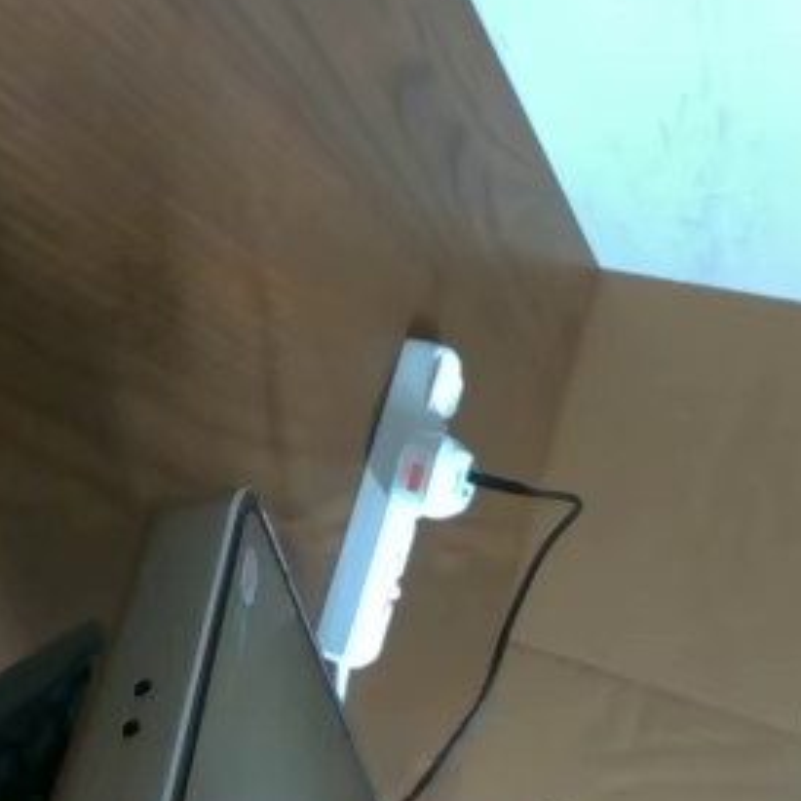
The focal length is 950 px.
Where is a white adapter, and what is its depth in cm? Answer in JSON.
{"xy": [416, 486], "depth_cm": 58.3}
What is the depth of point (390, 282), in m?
0.585
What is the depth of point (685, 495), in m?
0.957
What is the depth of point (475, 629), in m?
0.903
